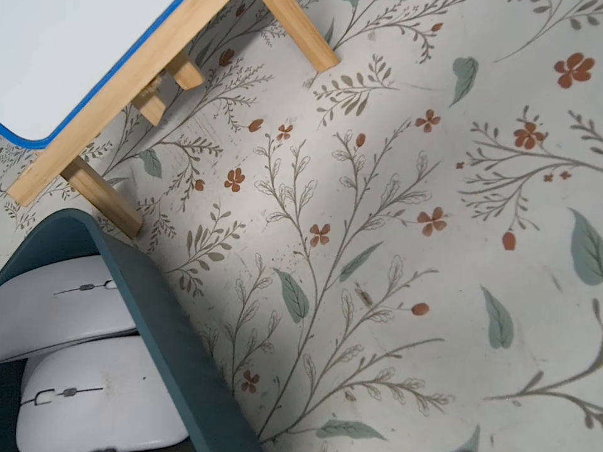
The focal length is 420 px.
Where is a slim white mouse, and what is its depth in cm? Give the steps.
Location: (59, 306)
Endpoints: (39, 268), (59, 347)
Span in pixels = sqrt((59 - 39)^2 + (347 - 268)^2) = 81 px
Physical span ≈ 5.4 cm
Distance from the camera = focal length * physical span / span in pixels = 420 * 5.4 / 81 = 28.0 cm
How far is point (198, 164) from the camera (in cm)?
31.8
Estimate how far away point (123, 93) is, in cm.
24.2
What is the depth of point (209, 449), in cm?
16.8
